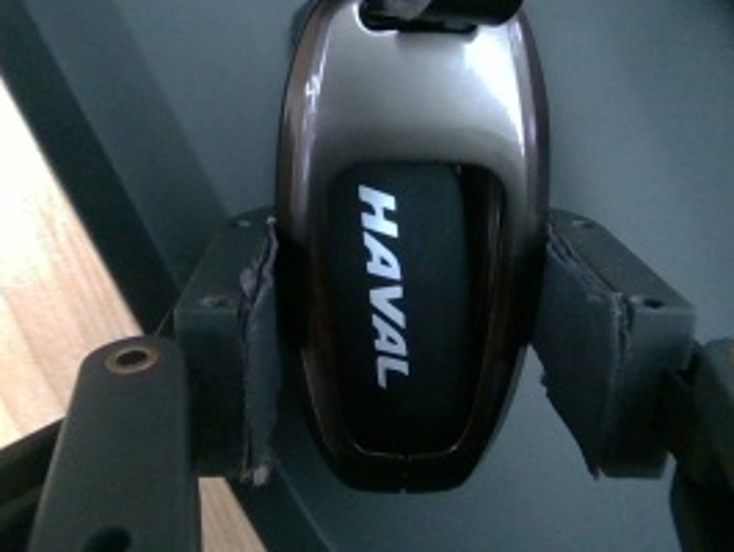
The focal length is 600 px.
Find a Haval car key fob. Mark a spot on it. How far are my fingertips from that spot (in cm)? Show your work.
Where the fingertips would meet: at (402, 255), depth ≈ 11.2 cm
Haval car key fob: at (415, 111), depth ≈ 7.6 cm
Forward = object depth − fingertip depth = 7.6 − 11.2 = -3.6 cm
Right of the fingertips ≈ -0.1 cm
Down from the fingertips ≈ -2.0 cm
Distance = √(forward² + right² + down²) = √((-3.6)² + (-0.1)² + (-2.0)²) = 4.1 cm
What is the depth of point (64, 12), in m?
0.128
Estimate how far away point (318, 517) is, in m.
0.136
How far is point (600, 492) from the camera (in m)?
0.141
